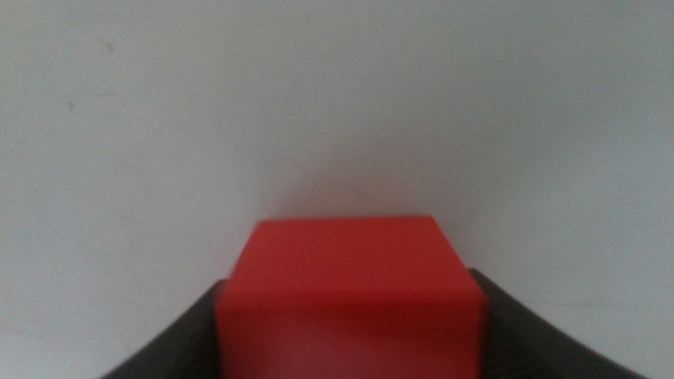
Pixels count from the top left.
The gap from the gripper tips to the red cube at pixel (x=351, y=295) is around 2.1 cm.
